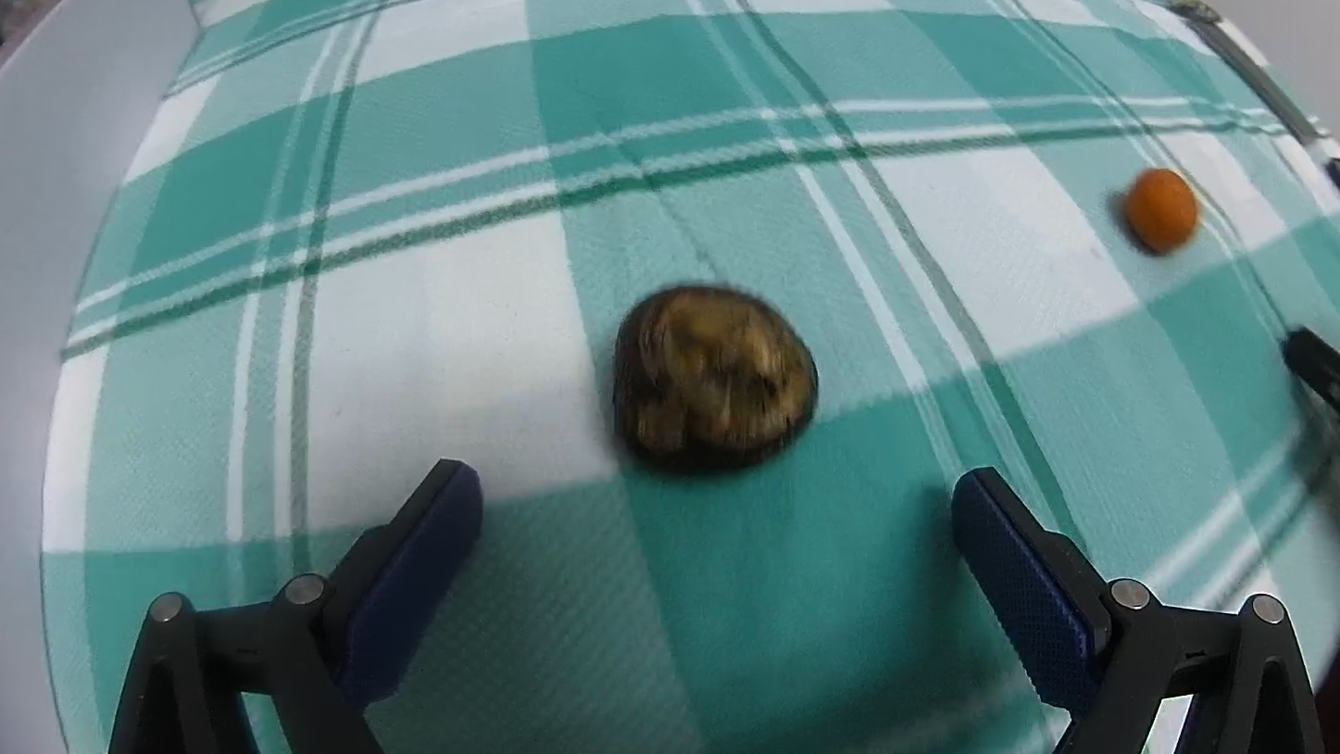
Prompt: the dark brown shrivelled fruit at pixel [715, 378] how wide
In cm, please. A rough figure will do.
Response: About 4 cm across.

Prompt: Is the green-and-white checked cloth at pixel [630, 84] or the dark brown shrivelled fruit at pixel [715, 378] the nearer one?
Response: The dark brown shrivelled fruit is closest.

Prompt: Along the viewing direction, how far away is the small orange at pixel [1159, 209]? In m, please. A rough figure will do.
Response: Maybe 0.15 m.

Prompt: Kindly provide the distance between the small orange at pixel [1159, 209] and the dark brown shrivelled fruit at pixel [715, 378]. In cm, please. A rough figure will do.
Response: Around 17 cm.

